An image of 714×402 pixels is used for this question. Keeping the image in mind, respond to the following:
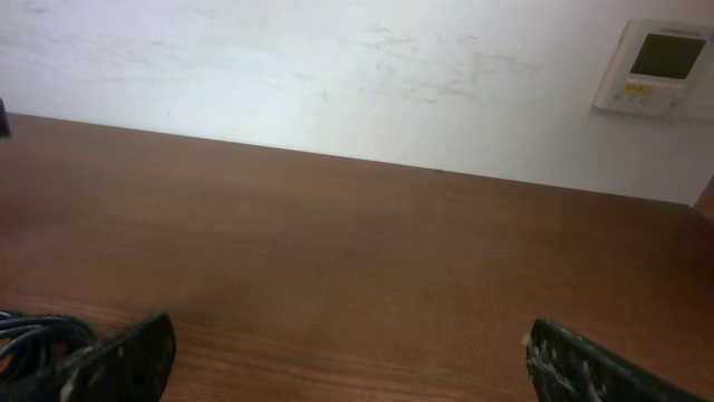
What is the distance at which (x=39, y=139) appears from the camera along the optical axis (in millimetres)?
553

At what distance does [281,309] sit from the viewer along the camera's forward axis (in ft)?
1.038

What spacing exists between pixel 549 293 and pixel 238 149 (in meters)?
0.493

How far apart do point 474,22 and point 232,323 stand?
0.492 m

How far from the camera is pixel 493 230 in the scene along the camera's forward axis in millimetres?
471

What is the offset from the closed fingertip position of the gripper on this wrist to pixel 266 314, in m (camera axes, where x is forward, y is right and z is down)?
(0.215, -0.075, 0.063)

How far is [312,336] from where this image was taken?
0.295 meters

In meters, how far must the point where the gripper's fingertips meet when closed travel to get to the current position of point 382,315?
0.239

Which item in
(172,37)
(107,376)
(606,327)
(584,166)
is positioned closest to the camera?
(107,376)

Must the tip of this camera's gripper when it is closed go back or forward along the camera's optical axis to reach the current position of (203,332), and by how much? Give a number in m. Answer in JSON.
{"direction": "forward", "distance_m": 0.192}

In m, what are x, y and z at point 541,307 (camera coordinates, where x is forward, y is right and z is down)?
(0.355, 0.185, 0.106)

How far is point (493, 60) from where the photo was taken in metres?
0.530

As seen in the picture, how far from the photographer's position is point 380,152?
24.08 inches

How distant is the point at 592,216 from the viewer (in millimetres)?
539

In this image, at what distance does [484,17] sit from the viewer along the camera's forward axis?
50.5 centimetres

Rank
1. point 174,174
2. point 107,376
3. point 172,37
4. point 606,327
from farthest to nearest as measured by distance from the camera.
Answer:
1. point 172,37
2. point 174,174
3. point 606,327
4. point 107,376

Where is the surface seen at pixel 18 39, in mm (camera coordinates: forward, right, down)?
(567, -529, -252)

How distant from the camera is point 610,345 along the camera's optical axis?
322 millimetres

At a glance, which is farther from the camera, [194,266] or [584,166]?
[584,166]

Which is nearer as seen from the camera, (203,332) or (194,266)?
(203,332)

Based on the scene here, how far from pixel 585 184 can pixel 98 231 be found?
2.314 ft

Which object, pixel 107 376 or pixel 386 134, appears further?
pixel 386 134

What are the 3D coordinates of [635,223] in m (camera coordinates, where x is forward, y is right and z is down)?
(0.533, 0.418, 0.036)

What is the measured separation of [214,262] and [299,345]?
0.131 meters

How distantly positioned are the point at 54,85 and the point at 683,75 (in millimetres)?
973

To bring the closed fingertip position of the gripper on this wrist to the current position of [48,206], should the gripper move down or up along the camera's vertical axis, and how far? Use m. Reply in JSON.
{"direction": "up", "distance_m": 0.028}

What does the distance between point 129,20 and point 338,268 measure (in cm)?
49.8
